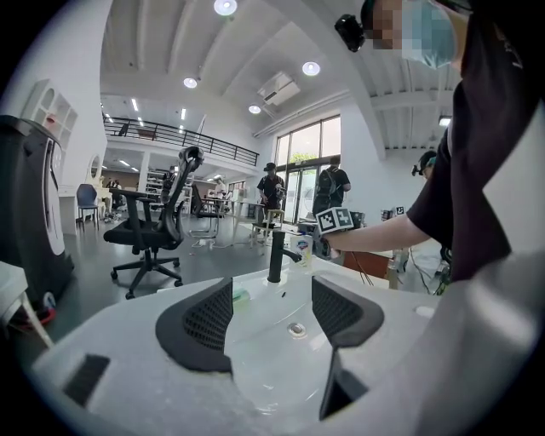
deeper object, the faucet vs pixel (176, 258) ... pixel (176, 258)
